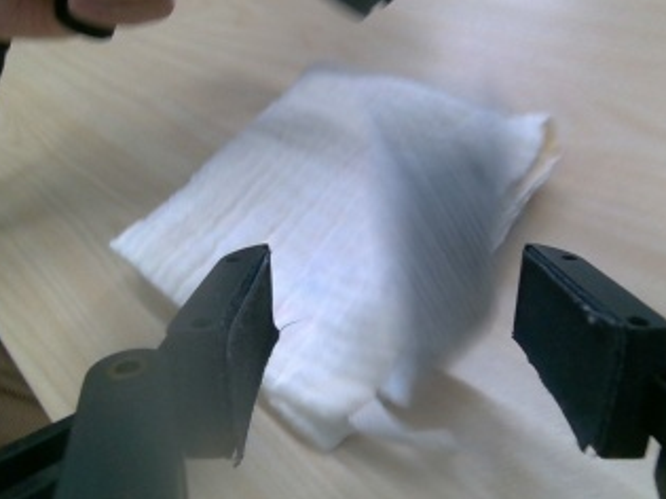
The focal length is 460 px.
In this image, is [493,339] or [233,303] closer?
[233,303]

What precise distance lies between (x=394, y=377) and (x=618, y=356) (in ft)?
0.322

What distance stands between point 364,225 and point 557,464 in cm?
11.4

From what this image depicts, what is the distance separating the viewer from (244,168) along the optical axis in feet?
0.806

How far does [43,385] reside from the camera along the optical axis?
19.5cm

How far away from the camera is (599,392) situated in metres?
0.071

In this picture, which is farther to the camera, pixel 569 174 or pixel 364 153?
pixel 364 153

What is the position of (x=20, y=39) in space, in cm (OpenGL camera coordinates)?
(-13.9, 9.4, -21.0)

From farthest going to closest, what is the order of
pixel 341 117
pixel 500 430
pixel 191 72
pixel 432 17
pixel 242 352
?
1. pixel 191 72
2. pixel 432 17
3. pixel 341 117
4. pixel 500 430
5. pixel 242 352

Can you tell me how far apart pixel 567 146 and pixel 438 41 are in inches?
4.50

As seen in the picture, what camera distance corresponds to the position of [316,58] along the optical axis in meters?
0.292

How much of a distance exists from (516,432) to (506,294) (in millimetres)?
49

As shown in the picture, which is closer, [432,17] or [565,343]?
[565,343]

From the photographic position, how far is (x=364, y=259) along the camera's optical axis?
0.191m

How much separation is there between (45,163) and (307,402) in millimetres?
247

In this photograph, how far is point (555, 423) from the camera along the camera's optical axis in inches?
5.37

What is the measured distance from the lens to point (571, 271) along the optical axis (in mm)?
85

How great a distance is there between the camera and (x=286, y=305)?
0.186 m

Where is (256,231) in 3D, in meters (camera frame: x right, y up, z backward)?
(-0.035, 0.008, -0.216)

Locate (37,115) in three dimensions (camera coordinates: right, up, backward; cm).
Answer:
(-21.4, 9.7, -34.1)

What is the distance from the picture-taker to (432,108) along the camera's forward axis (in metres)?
0.232

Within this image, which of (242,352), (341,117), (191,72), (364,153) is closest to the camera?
(242,352)

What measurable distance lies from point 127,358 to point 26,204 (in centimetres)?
26.0
